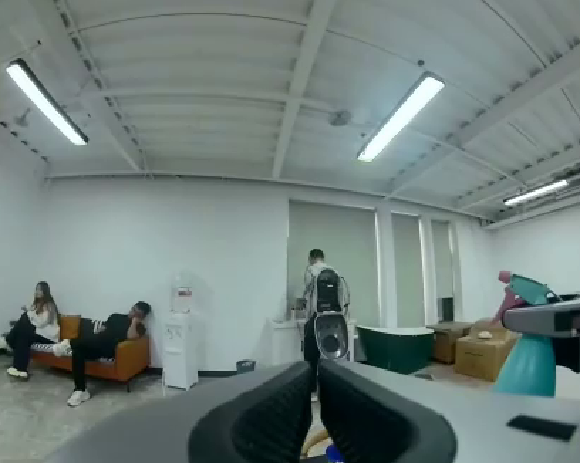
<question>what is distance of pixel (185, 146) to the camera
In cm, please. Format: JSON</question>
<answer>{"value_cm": 246.7}</answer>
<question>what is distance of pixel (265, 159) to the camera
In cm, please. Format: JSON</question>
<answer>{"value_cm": 277.6}</answer>
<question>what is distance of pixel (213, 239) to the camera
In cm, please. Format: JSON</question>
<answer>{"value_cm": 269.1}</answer>
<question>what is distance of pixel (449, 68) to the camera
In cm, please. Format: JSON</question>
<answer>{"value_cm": 122.8}</answer>
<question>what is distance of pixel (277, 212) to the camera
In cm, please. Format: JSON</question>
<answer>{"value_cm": 294.7}</answer>
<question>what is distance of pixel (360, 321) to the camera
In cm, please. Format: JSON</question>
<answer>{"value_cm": 288.5}</answer>
